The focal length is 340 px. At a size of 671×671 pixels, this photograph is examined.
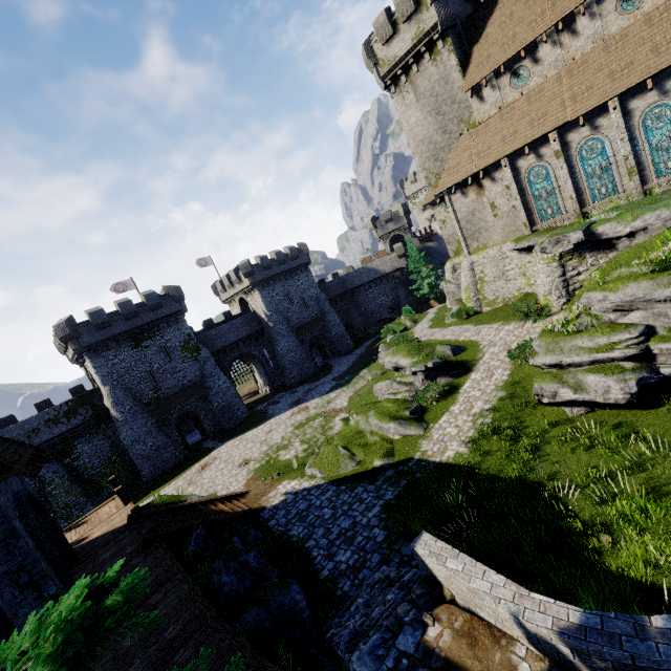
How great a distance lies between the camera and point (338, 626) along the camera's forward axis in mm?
8086

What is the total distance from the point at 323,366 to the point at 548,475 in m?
38.0

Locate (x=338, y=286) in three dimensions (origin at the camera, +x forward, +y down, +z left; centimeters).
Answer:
(5450, -792, -43)

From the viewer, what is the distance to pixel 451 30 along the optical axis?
25500 millimetres

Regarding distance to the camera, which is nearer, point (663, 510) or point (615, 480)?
point (663, 510)

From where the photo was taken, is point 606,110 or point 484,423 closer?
point 484,423

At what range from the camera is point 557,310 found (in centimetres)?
1966

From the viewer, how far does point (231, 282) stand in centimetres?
4653

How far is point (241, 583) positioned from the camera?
8.80m

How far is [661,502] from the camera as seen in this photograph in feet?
26.7

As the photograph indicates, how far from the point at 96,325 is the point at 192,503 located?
23.9 meters

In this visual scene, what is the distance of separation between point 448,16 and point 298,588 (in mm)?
35227

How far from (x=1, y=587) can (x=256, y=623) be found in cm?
709

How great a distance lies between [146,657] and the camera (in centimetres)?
769

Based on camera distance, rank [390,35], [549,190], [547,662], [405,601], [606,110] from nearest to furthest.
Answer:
1. [547,662]
2. [405,601]
3. [606,110]
4. [549,190]
5. [390,35]

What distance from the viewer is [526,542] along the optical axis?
8.64m

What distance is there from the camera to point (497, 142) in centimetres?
2369

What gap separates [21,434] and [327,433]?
2788cm

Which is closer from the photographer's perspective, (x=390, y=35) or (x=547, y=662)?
(x=547, y=662)

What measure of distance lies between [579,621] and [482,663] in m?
1.62

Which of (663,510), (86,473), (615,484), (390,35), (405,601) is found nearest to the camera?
(405,601)

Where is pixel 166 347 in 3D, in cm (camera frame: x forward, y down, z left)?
(3597, 129, 1815)

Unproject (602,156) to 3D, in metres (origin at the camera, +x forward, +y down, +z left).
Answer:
(20.31, -10.82, -16.15)
